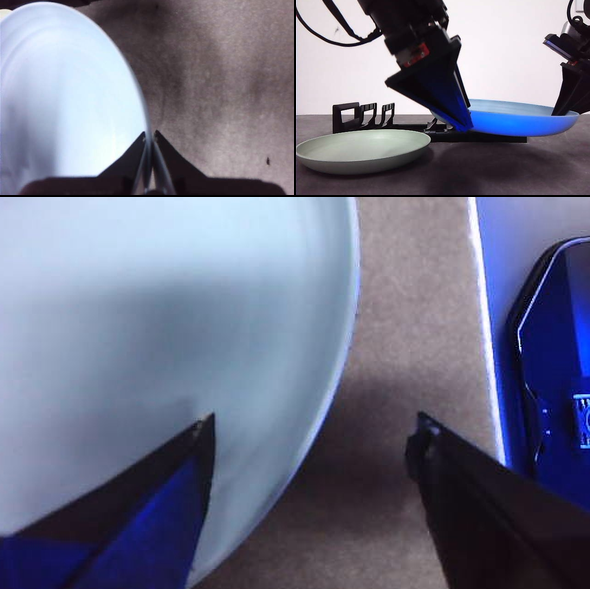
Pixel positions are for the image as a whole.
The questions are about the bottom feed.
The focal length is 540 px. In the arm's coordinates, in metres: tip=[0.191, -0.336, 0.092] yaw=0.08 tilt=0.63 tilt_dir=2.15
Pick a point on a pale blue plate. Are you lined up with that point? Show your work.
Pale blue plate: at (130, 276)
Where the gripper would land if lowered straight down: (323, 432)
Error right in the picture: about -0.080 m
Error up in the picture: about 0.056 m
Picture right, in the arm's axes = (cos(yaw), sin(yaw)) = (cos(0.08), sin(0.08)) = (0.997, 0.080)
Picture up, in the arm's axes = (-sin(yaw), cos(yaw)) = (-0.080, 0.997)
Move = error right * picture right + error up * picture up = -0.080 * (0.997, 0.080) + 0.056 * (-0.080, 0.997) = (-0.084, 0.049) m
Goal = tip + move = (0.191, -0.336) + (-0.084, 0.049) = (0.107, -0.287) m
Distance to move = sqrt((-0.084)^2 + 0.049^2) = 0.097 m
Lined up (within 0.02 m)? 0.097 >= 0.02, so no
